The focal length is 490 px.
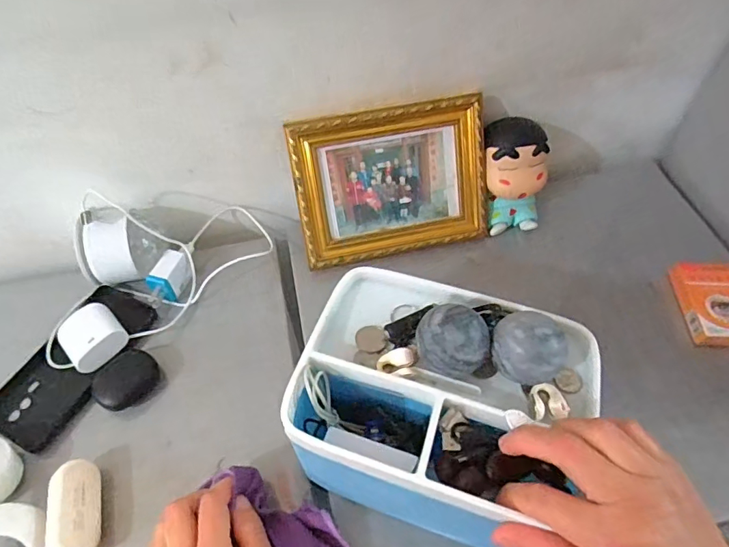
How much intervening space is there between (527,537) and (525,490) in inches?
0.99

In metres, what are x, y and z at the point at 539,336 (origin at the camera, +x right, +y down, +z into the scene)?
(0.114, 0.041, 0.320)

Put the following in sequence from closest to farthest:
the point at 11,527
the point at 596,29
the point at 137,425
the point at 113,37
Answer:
1. the point at 11,527
2. the point at 113,37
3. the point at 137,425
4. the point at 596,29

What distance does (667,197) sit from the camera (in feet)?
2.020

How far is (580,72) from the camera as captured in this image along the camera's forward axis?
1.757 feet

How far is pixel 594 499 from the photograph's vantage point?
26.4 cm

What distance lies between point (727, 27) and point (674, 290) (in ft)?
0.902

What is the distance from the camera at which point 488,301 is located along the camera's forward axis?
377 millimetres

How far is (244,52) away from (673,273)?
484 millimetres

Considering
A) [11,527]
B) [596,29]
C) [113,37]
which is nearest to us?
[11,527]

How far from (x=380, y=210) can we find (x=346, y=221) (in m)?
0.039

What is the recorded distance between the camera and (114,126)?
1.501 ft

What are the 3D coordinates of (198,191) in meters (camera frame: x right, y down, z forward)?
(-0.186, -0.092, 0.541)

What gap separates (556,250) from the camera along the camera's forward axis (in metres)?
0.566

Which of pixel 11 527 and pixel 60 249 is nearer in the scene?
pixel 11 527

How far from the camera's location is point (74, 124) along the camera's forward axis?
44.5 centimetres

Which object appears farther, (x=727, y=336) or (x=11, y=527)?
(x=727, y=336)

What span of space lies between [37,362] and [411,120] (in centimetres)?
44.6

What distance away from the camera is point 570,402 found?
345 mm

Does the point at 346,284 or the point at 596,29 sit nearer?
the point at 346,284

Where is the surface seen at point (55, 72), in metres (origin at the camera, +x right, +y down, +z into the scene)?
(-0.267, -0.173, 0.413)

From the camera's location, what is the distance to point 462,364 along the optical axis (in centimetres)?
32.7

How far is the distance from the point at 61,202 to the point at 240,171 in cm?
18.8
